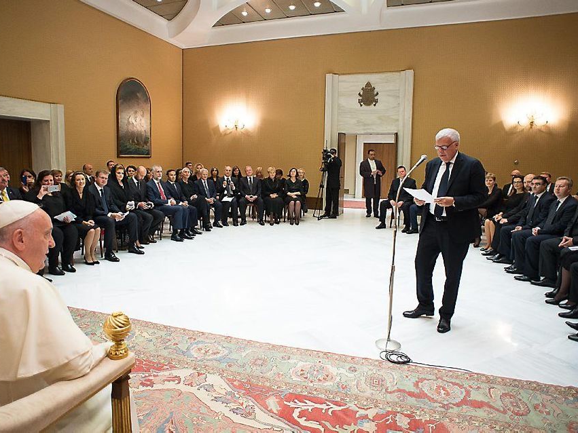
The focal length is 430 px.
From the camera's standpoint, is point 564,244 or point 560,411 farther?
point 564,244

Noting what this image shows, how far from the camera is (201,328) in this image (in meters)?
4.11

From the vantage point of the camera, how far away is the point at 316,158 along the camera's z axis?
13.5 m

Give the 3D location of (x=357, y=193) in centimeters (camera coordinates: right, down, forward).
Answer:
(303, -104, 1931)

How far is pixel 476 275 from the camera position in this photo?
6.49 meters

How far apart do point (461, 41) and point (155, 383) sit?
12.0 metres

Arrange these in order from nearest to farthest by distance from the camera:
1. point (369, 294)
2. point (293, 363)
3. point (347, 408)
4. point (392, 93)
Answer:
1. point (347, 408)
2. point (293, 363)
3. point (369, 294)
4. point (392, 93)

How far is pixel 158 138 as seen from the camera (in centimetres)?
1331

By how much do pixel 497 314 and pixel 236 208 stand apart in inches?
287

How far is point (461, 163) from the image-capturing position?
13.6ft

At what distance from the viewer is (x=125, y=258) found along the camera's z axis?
7.06 metres

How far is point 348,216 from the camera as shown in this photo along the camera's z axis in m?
13.2

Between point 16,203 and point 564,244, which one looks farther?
point 564,244

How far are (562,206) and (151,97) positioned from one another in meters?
11.0

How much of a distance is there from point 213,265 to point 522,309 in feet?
13.6

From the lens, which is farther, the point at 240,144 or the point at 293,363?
the point at 240,144

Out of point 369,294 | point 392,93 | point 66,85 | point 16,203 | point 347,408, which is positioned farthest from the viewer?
point 392,93

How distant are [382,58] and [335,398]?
11.5 metres

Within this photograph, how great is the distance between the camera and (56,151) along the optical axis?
32.0 feet

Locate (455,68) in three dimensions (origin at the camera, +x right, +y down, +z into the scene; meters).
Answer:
(4.54, -4.06, 12.01)

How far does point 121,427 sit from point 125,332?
352 millimetres

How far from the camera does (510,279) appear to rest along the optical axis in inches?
248

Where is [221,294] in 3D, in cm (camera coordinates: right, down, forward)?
(-82, 95, 519)
